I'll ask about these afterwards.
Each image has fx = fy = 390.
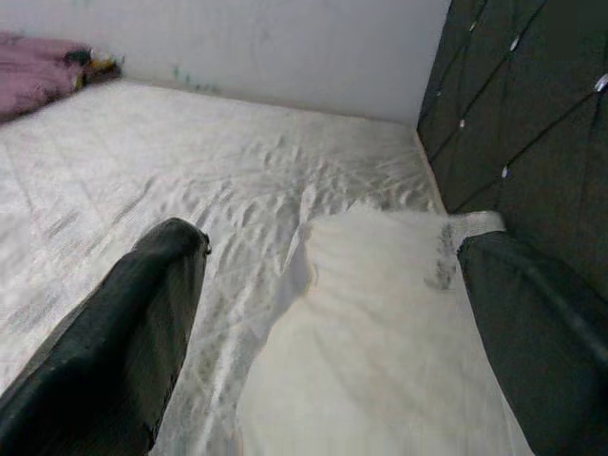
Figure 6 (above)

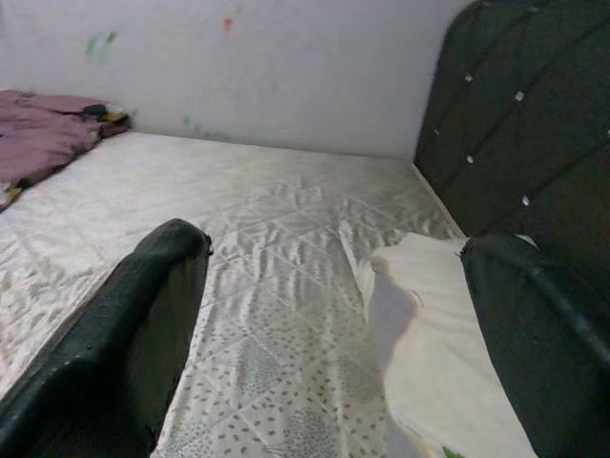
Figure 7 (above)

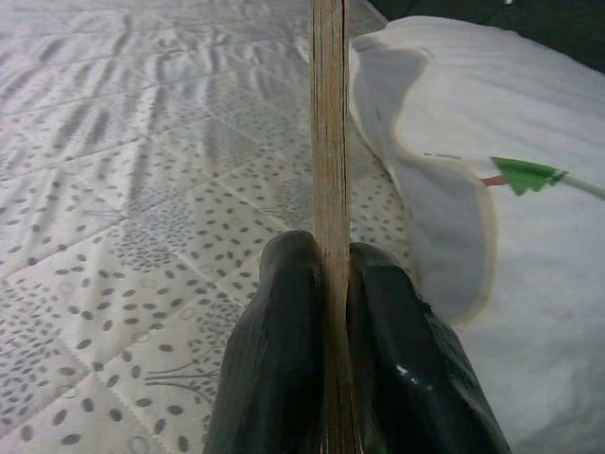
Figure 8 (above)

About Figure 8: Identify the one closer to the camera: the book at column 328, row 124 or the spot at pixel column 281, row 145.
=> book at column 328, row 124
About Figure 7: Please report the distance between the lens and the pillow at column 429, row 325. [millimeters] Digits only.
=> 487
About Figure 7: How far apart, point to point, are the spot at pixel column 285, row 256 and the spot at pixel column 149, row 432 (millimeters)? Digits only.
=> 759
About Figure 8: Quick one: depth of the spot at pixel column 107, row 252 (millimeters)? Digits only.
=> 306
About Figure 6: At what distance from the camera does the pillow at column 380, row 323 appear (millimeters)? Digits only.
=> 361
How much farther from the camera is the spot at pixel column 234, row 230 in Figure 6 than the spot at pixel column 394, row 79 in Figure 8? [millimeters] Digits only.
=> 270
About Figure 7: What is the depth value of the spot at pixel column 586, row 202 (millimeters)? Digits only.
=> 620
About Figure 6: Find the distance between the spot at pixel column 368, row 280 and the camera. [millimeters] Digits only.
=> 413
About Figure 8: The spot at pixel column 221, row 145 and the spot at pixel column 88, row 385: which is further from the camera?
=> spot at pixel column 221, row 145
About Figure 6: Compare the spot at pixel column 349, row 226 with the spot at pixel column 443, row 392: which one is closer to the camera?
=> spot at pixel column 443, row 392
